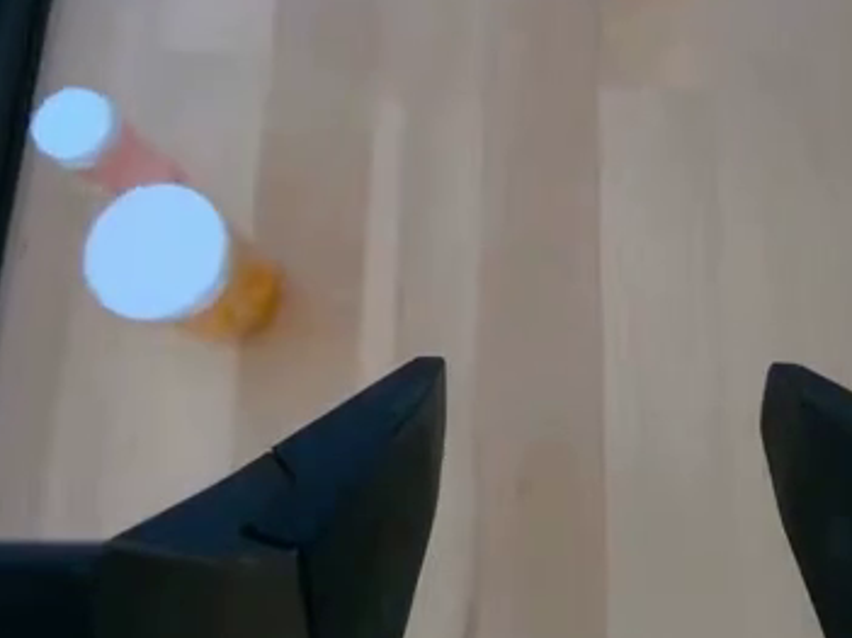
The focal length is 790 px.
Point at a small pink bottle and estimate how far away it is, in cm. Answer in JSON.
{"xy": [83, 134], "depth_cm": 26.1}
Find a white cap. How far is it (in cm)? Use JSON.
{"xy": [158, 243], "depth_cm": 24.6}
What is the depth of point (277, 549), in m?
0.057
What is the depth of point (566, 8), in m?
0.344
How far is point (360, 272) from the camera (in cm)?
31.2
